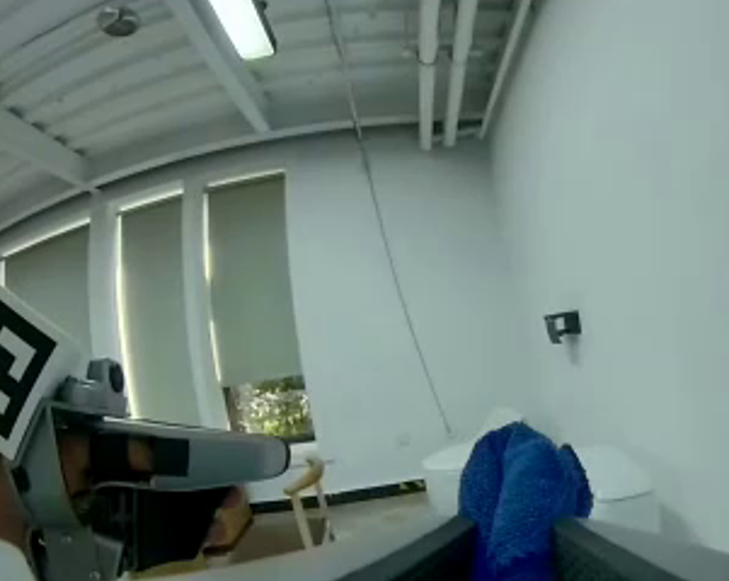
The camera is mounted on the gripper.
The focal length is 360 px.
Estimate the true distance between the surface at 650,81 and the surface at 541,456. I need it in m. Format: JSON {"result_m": 1.043}
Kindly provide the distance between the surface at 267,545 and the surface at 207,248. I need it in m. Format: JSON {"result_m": 2.315}
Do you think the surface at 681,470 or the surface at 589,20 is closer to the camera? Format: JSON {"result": "surface at 681,470"}
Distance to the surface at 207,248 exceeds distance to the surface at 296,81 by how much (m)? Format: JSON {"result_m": 0.553}
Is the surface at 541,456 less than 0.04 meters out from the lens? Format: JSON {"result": false}
